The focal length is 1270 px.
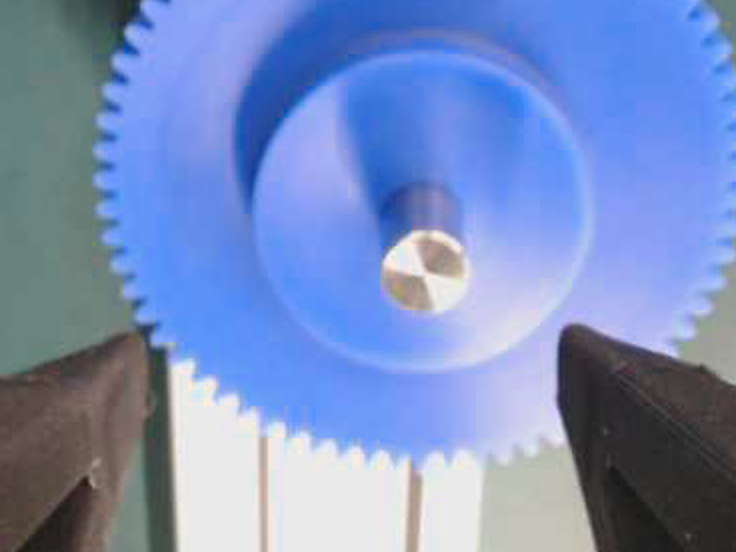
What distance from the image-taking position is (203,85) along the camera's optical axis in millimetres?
196

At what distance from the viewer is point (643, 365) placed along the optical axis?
140 mm

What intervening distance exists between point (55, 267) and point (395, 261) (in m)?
0.12

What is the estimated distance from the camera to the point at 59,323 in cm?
27.3

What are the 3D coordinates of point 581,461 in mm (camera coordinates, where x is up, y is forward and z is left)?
(-24, 161, -27)

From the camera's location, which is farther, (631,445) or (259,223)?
(259,223)

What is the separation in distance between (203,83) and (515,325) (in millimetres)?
61

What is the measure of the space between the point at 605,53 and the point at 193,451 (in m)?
0.12

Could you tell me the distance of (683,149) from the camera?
19.7cm

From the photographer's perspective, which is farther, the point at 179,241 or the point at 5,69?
the point at 5,69

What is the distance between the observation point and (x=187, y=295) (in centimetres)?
21.0

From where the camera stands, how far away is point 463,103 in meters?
0.19

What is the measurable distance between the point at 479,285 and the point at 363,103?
0.111 feet

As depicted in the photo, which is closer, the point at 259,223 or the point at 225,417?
the point at 259,223

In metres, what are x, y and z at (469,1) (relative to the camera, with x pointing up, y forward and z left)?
(0.041, 0.189, -0.015)

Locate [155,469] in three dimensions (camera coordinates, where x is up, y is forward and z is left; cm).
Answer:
(-4.3, 28.5, 4.8)

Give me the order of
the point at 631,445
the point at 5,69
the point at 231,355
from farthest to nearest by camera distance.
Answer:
1. the point at 5,69
2. the point at 231,355
3. the point at 631,445

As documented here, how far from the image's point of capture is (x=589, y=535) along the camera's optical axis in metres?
0.29

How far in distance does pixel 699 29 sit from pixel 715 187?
0.03 metres

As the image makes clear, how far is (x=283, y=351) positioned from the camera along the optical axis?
0.21m

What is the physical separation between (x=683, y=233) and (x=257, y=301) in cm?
7.0

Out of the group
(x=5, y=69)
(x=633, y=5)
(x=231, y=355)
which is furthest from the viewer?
(x=5, y=69)

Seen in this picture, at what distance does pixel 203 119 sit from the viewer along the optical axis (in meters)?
0.20
